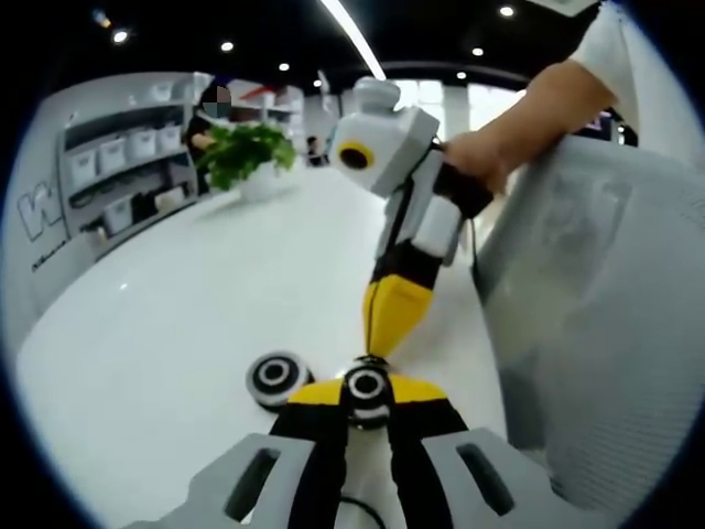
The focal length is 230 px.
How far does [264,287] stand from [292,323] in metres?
0.08

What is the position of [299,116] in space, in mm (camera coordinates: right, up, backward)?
(-1144, 2870, -3561)

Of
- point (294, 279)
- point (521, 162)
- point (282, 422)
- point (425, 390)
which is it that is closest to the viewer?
point (282, 422)

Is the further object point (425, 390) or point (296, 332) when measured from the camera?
point (296, 332)

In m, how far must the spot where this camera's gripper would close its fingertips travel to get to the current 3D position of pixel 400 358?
0.05

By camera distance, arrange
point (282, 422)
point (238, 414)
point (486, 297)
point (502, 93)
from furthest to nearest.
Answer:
point (502, 93) > point (486, 297) > point (238, 414) > point (282, 422)

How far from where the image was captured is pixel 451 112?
3.81m

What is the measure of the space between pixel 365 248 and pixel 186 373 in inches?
10.34

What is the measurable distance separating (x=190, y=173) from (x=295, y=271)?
9.822 ft

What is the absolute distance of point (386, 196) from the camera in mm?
192

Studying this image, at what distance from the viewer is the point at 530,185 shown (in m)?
0.19

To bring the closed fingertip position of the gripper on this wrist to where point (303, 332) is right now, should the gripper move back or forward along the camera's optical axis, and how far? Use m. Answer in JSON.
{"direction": "forward", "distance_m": 0.073}

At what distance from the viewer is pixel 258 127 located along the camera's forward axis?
616 mm

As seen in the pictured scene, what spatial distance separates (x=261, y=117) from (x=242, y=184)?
2.97 metres

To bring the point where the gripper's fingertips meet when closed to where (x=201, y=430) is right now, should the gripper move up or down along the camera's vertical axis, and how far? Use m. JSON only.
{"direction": "down", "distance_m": 0.049}

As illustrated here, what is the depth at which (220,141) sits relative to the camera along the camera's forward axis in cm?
58.3

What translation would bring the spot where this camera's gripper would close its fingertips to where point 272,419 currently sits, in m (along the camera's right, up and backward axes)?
(-0.059, -0.035, -0.004)

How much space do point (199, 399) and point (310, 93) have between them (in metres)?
5.61

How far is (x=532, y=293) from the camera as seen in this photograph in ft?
0.58

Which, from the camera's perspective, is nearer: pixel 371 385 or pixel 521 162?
pixel 371 385

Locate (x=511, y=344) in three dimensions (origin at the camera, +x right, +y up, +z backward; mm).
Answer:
(140, -68, -178)

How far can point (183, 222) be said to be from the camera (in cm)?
65.9

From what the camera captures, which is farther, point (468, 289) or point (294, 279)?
point (294, 279)

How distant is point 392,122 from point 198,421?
0.800 ft

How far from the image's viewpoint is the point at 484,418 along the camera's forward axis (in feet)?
0.36

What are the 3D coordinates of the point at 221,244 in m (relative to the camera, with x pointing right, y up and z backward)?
(-0.267, 0.052, -0.394)

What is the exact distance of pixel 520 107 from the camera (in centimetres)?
14.6
